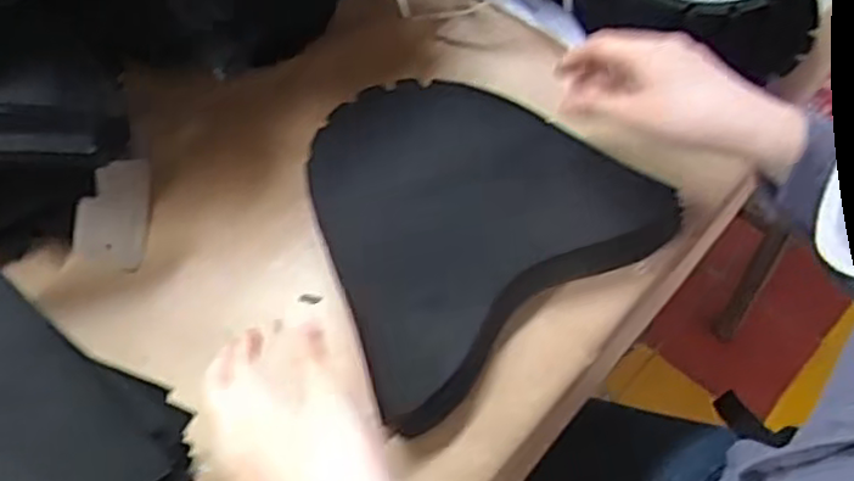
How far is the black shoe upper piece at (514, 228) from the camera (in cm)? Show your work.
Edges: (383, 425), (676, 193)
True size ≈ 27.4 cm
Apparent size = √((676 − 383)² + (425 − 193)²) = 374 px
Focal length ≈ 800 px
Depth = focal length × true size ÷ apparent size = 800 × 27.4 ÷ 374 = 58.6 cm
